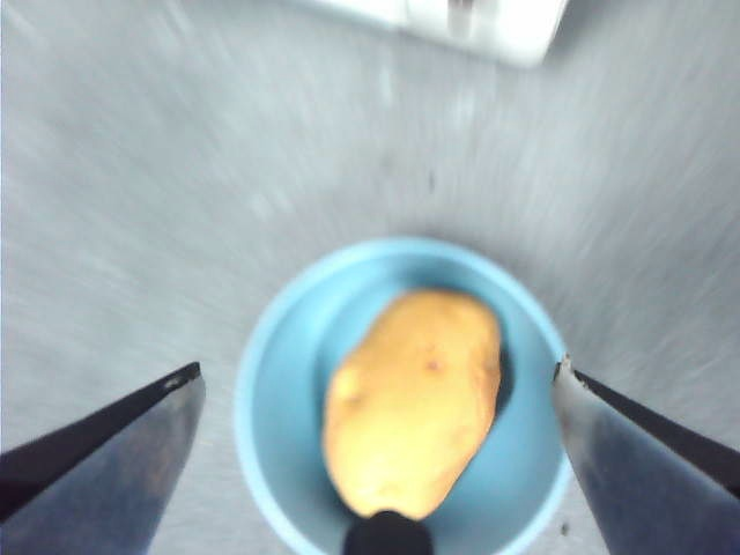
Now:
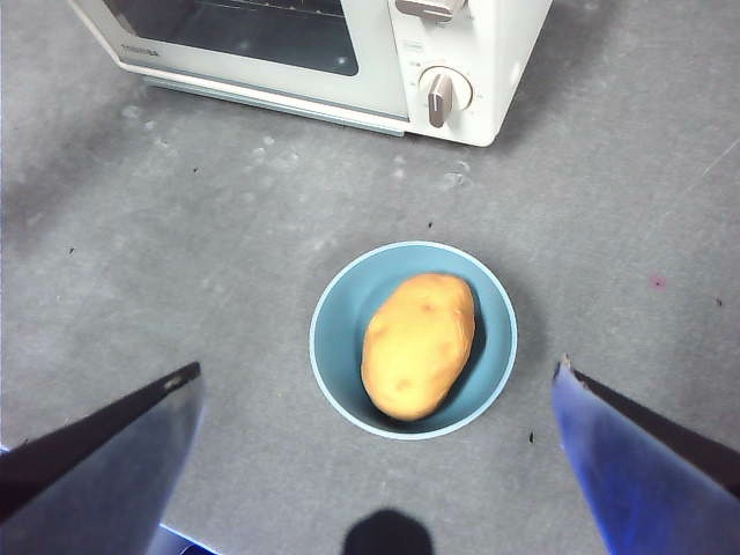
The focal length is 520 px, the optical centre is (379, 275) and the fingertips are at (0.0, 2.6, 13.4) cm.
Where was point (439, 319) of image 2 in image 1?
[452, 388]
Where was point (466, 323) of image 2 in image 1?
[490, 385]
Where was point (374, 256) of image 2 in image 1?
[350, 264]
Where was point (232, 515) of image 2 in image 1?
out of view
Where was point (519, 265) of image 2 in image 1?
[567, 260]
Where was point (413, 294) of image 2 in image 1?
[411, 338]
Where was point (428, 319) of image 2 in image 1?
[433, 388]
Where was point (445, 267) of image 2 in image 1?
[460, 280]
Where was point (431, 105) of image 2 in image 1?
out of view
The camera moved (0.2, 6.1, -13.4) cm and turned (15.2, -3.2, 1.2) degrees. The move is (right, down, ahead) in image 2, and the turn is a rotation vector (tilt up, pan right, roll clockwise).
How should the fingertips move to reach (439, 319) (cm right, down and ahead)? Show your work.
Same point in image 1: (452, 388)
Lens distortion: small
Without the rotation = (452, 388) rotated by (-15.2, 3.2, -1.2) degrees = (495, 545)
Parallax in y = 545 − 319 = 226 px
Pixels from centre = 545 − 275 = 270 px
Depth = (focal length × move down − pixels from centre × move ahead) / parallax = (520 × 6.1 − 270 × (-13.4)) / 226 = (3172 − (-3618)) / 226 = 6790 / 226 = 30.0 cm
Right of the camera = (x − centre x) × depth / focal length = (439 − 379) × 30.0 / 520 = 3.5 cm
Down from the camera = (y − centre y) × depth / focal length = (319 − 275) × 30.0 / 520 = 2.5 cm
From the fingertips = (right, down, depth) − fingertips = (3.5, 2.5, 30.0) − (0.0, 2.6, 13.4) = (3.5, -0.1, 16.6) cm
Between the fingers? no
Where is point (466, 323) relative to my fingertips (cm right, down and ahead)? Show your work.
Same point in image 1: (490, 385)
Lens distortion: small
Without the rotation = (490, 385) rotated by (-15.2, 3.2, -1.2) degrees = (538, 541)
Parallax in y = 541 − 323 = 218 px
Pixels from centre = 541 − 275 = 266 px
Depth = (focal length × move down − pixels from centre × move ahead) / parallax = (520 × 6.1 − 266 × (-13.4)) / 218 = (3172 − (-3564.4)) / 218 = 6736.4 / 218 = 30.9 cm
Right of the camera = (x − centre x) × depth / focal length = (466 − 379) × 30.9 / 520 = 5.2 cm
Down from the camera = (y − centre y) × depth / focal length = (323 − 275) × 30.9 / 520 = 2.9 cm
From the fingertips = (right, down, depth) − fingertips = (5.2, 2.9, 30.9) − (0.0, 2.6, 13.4) = (5.2, 0.3, 17.5) cm
Between the fingers? no
